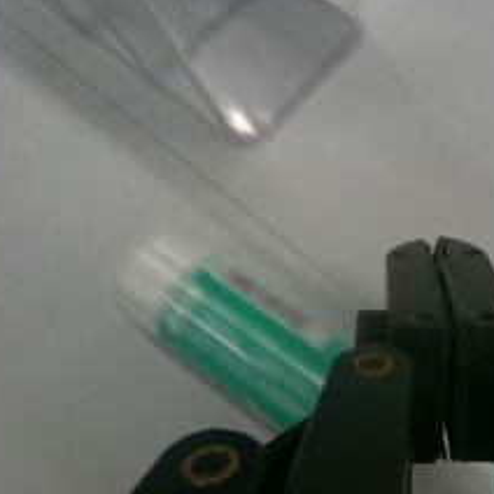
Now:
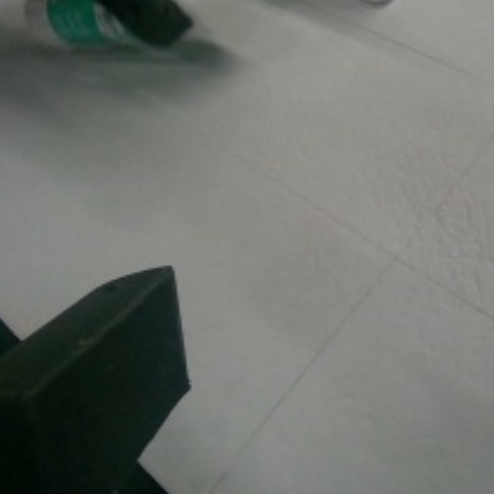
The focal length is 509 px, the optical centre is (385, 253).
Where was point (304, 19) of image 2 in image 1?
[124, 153]
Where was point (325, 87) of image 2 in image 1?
[138, 307]
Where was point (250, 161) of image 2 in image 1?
out of view
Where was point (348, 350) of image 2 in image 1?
out of view
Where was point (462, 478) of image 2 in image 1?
out of view
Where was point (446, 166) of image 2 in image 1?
out of view
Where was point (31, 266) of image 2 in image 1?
out of view
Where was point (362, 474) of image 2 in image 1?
out of view
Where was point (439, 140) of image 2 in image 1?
hidden
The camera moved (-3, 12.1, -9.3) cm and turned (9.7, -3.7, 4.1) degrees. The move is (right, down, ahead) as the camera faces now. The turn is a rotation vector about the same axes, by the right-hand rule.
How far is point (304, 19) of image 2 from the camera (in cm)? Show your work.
Same point in image 1: (124, 153)
Lens distortion: small
Corrected for the turn = (124, 153) rotated by (-9.7, 3.7, -4.1) degrees = (165, 259)
Disparity in y = 259 - 19 = 240 px
Pixels from centre = 259 - 253 = 6 px
Depth = (focal length × move down - pixels from centre × move ahead) / disparity = (509 × 12.1 - 6 × (-9.3)) / 240 = (6158.9 - (-55.8)) / 240 = 6214.7 / 240 = 25.9 cm
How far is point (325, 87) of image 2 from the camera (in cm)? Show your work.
Same point in image 1: (138, 307)
Lens distortion: small
Corrected for the turn = (138, 307) rotated by (-9.7, 3.7, -4.1) degrees = (177, 410)
Disparity in y = 410 - 87 = 323 px
Pixels from centre = 410 - 253 = 157 px
Depth = (focal length × move down - pixels from centre × move ahead) / disparity = (509 × 12.1 - 157 × (-9.3)) / 323 = (6158.9 - (-1460.1)) / 323 = 7619 / 323 = 23.6 cm
